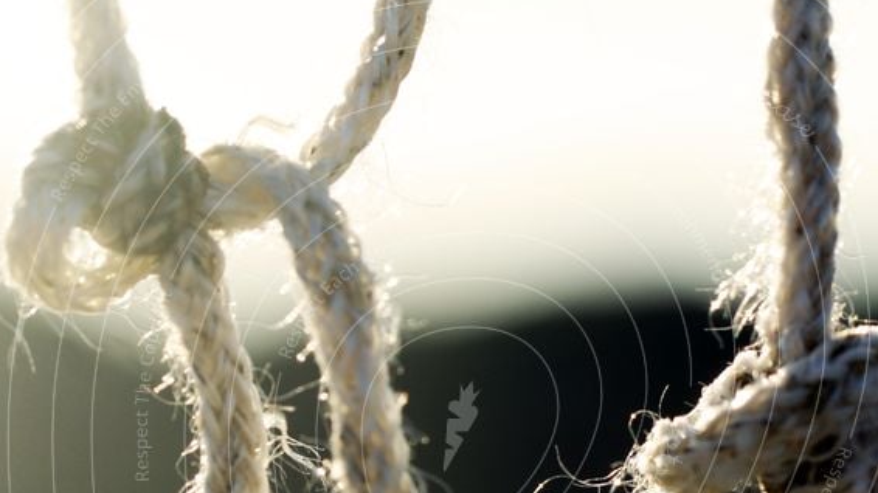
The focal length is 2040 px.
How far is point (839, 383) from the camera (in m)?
0.27
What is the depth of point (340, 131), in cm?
28.5
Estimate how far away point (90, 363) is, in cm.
32.2
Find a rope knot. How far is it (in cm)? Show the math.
Pixel: (104, 203)
Opposite edges: (30, 292), (177, 121)
Apparent size = sqrt((177 - 30)^2 + (292 - 121)^2) = 225 px
Physical size: about 3.1 cm
Distance from the camera = focal length * physical size / apparent size = 2040 * 3.1 / 225 = 28.1 cm
